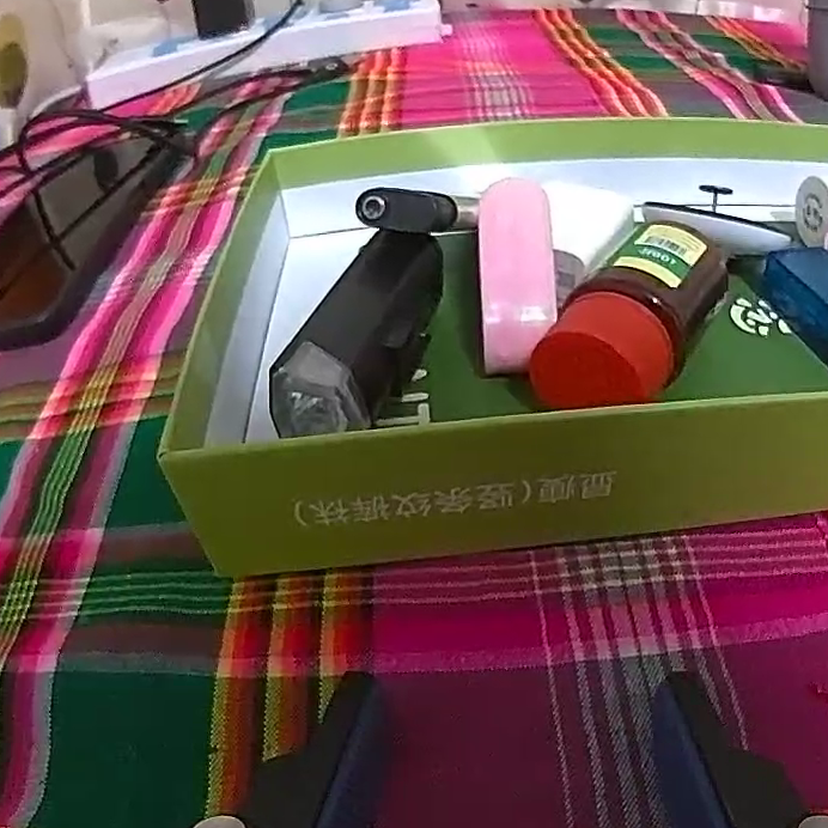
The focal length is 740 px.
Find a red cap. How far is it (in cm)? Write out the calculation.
Position in the image: (608, 351)
Edge pixels: (532, 353), (673, 343)
Apparent span = √((673 - 532)² + (353 - 343)²) = 141 px
Real span ≈ 3.0 cm
Depth = focal length · real span / apparent span = 740 · 3.0 / 141 = 15.7 cm
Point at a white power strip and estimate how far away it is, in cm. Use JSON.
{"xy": [388, 22], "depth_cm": 40.6}
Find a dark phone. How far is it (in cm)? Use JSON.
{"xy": [36, 271], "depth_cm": 22.3}
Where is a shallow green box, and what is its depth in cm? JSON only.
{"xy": [468, 475], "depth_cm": 12.8}
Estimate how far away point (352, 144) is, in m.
0.21
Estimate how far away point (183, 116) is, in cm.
34.2
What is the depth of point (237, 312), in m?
0.17
